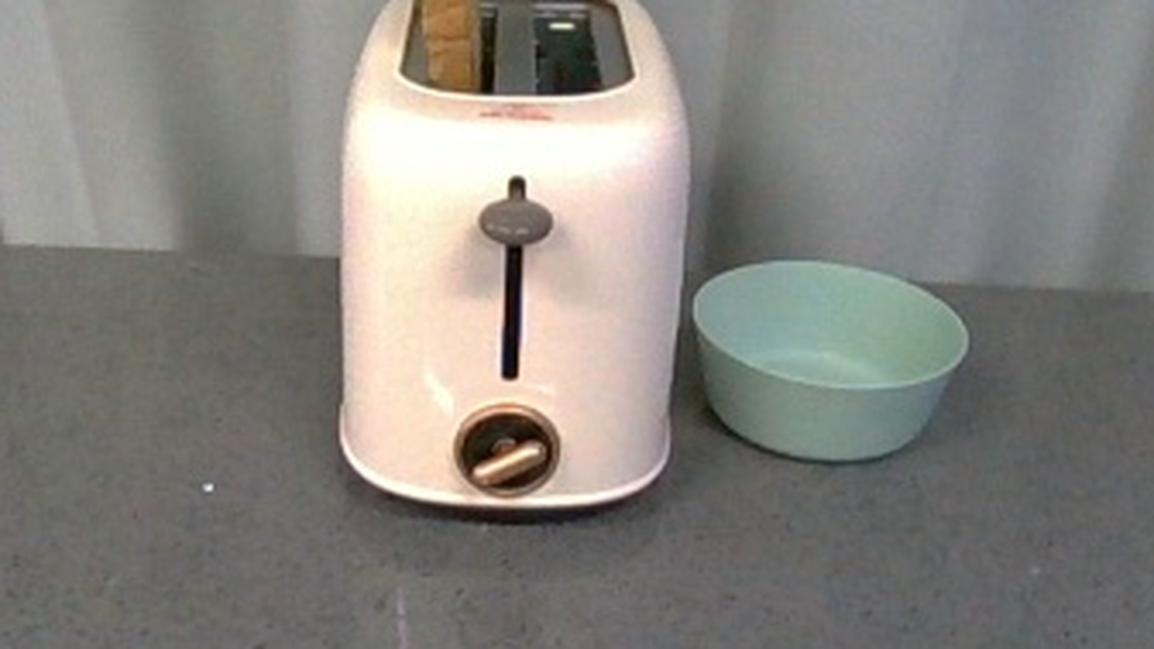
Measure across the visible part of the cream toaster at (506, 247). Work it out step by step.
Physical size ≈ 12.2 cm
Edge pixels: (341, 247), (681, 247)
Size in the image = 681 - 341 = 340 px
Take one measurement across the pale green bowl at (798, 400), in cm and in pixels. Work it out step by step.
Physical size ≈ 11.6 cm
Edge pixels: (702, 360), (959, 360)
Size in the image = 959 - 702 = 257 px
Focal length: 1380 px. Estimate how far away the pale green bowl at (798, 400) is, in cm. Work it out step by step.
Depth = focal length · physical size / size in the image = 1380 · 11.6 / 257 = 62.3 cm
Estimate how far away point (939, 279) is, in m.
0.765
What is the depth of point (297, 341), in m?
0.689
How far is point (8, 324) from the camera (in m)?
0.704
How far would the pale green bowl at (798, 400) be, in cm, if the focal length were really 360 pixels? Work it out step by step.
Depth = focal length · physical size / size in the image = 360 · 11.6 / 257 = 16.2 cm
